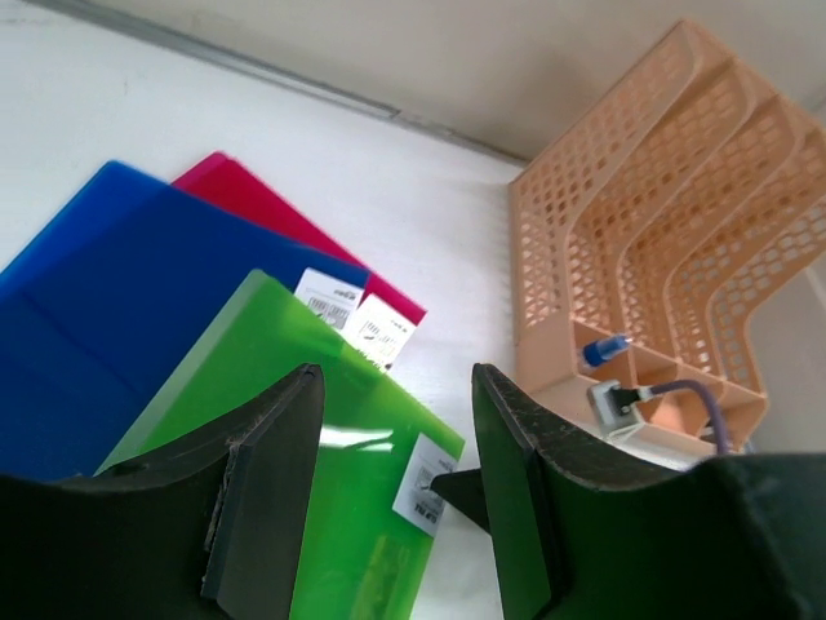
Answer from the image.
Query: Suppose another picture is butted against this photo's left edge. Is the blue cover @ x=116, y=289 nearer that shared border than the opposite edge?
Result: Yes
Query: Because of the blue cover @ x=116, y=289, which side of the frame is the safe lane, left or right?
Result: Right
